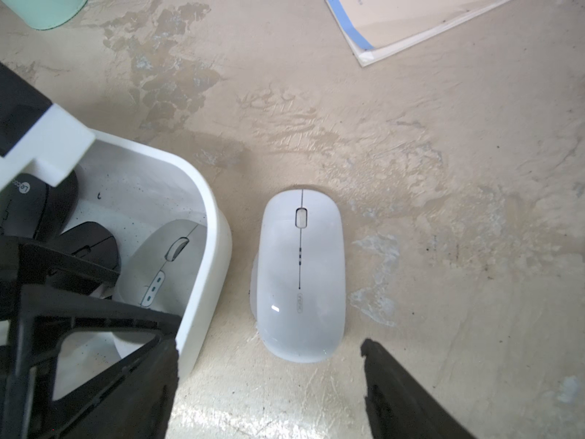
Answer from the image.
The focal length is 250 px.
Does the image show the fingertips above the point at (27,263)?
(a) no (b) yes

(a) no

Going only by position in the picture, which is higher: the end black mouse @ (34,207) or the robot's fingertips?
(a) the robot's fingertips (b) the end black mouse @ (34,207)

(b) the end black mouse @ (34,207)

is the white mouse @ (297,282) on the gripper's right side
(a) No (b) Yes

(b) Yes

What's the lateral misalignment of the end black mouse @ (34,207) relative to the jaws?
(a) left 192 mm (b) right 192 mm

(a) left 192 mm

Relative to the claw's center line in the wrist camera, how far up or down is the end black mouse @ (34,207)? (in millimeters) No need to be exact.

up 6 mm

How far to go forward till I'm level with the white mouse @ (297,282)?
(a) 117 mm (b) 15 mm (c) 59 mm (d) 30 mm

(c) 59 mm

